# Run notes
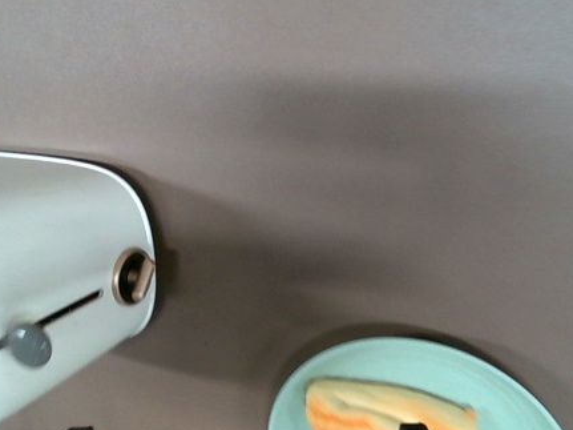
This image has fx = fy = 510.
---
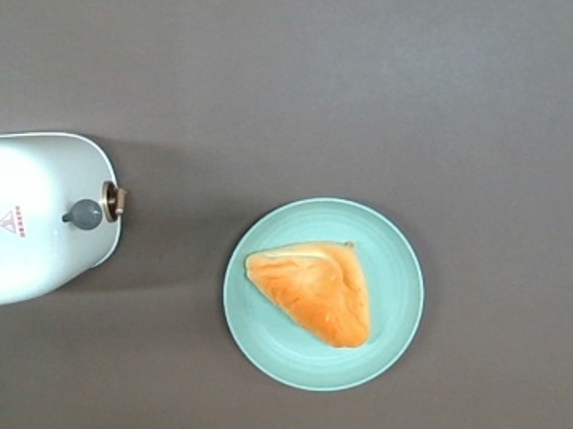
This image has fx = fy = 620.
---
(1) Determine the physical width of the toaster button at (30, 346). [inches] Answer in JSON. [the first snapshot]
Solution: {"value_in": 0.9}
